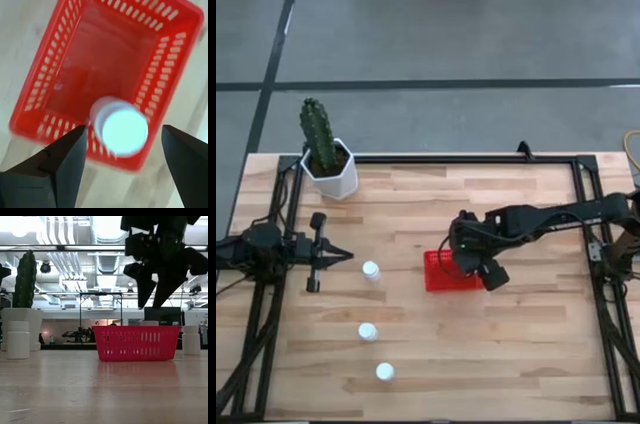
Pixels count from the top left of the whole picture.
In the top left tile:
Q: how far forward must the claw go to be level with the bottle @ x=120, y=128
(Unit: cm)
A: 2.6 cm
